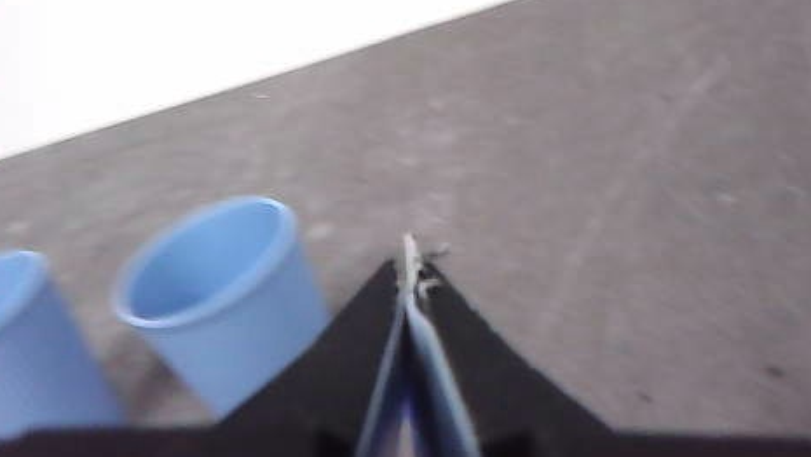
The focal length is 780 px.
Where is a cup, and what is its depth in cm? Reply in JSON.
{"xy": [215, 323], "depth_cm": 31.5}
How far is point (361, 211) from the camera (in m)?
0.543
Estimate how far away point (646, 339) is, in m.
0.359
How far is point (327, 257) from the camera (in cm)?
51.1
